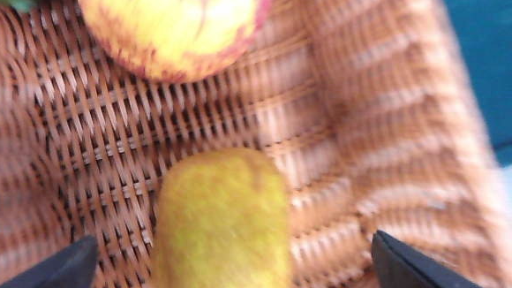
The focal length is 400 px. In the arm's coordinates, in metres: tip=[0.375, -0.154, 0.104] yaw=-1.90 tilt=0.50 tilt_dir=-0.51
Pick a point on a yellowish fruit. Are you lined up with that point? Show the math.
Yellowish fruit: at (222, 240)
Going straight down, the gripper lands at: (235, 240)
Error right in the picture ≈ -0.005 m
Error up in the picture ≈ 0.000 m
Picture right, in the arm's axes = (cos(yaw), sin(yaw)) = (cos(-1.90), sin(-1.90)) = (-0.323, -0.946)
Picture up, in the arm's axes = (-sin(yaw), cos(yaw)) = (0.946, -0.323)
Move = error right · picture right + error up · picture up = -0.005 · (-0.323, -0.946) + 0.000 · (0.946, -0.323) = (0.002, 0.005) m
Goal = tip + move = (0.375, -0.154) + (0.002, 0.005) = (0.377, -0.149) m
Distance to move = √(0.002² + 0.005²) = 0.005 m
Lined up (within 0.02 m)? 0.005 < 0.02, so yes
